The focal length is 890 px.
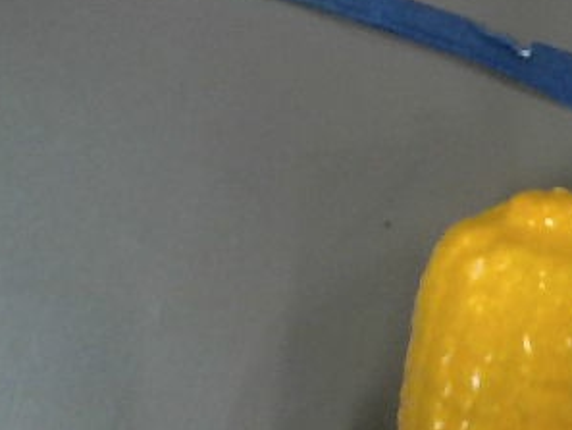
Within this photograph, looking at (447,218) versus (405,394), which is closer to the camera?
(405,394)

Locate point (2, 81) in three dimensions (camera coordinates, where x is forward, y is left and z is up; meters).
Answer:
(0.177, 0.053, 0.025)

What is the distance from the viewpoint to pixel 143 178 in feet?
0.574

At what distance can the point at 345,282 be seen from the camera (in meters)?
0.172

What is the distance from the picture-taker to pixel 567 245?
0.137 m

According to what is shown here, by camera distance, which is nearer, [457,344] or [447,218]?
[457,344]

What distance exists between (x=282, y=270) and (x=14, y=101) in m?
0.060

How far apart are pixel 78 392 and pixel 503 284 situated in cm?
8.9

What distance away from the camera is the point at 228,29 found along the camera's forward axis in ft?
0.563

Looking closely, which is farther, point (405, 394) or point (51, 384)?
point (51, 384)

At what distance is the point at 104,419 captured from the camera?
178 millimetres

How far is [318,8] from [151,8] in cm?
3.1

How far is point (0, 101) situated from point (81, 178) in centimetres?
2.1

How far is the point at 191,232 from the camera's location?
17.5 cm

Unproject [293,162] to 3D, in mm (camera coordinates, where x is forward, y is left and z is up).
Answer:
(172, -2, 10)

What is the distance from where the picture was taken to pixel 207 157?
0.569 feet

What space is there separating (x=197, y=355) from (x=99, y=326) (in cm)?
2.0

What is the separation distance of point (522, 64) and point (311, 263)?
55 mm

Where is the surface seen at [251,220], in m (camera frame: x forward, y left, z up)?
(0.173, 0.007, -0.001)

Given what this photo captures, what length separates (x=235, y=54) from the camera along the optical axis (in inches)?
6.76

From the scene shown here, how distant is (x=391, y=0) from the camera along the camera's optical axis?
16.8 cm
